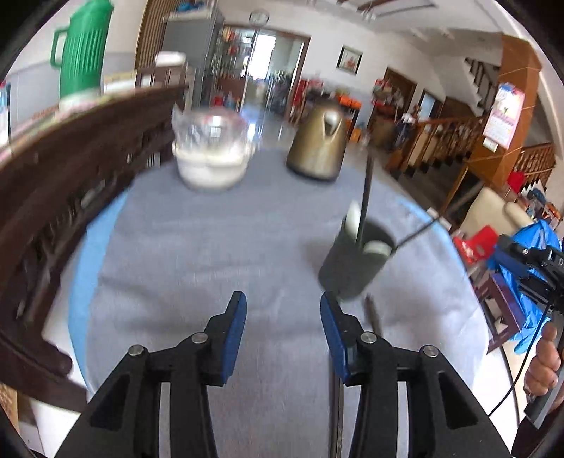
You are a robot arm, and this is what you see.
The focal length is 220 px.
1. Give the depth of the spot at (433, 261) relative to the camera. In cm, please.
about 42.2 centimetres
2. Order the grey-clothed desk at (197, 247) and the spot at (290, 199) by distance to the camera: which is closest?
the grey-clothed desk at (197, 247)
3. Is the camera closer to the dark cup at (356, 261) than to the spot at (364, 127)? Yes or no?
yes
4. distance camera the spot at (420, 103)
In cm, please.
about 370.2 centimetres
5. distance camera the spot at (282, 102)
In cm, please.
about 395.7 centimetres
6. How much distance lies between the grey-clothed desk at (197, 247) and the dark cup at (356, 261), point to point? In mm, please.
about 225 millimetres
